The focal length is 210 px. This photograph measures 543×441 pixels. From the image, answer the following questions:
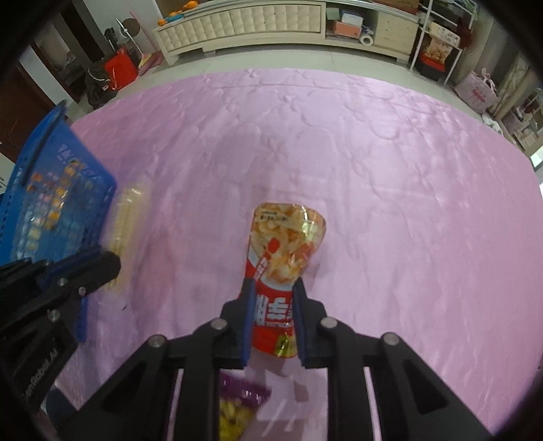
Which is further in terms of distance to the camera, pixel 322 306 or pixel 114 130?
pixel 114 130

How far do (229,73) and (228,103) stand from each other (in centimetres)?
8.2

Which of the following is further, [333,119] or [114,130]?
[114,130]

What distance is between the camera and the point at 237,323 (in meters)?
0.079

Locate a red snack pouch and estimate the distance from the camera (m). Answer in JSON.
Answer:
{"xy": [283, 251], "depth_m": 0.117}

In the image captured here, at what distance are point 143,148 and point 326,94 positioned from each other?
240 millimetres

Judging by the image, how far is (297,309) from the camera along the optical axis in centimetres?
9.0

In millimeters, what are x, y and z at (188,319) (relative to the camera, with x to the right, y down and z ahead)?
(-70, 75, 152)

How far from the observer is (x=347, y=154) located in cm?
18.0

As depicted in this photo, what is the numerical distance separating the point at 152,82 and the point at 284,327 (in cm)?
166.1

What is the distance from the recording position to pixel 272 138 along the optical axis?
0.635 feet

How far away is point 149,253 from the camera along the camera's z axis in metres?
0.172

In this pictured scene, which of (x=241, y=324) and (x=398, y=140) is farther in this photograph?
(x=398, y=140)

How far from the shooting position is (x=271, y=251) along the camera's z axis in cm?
12.0

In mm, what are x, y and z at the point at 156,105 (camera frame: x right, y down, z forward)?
(-180, -194, 243)

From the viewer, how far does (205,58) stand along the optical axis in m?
0.991

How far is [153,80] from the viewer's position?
40.18 inches

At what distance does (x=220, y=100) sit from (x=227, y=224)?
0.559 feet
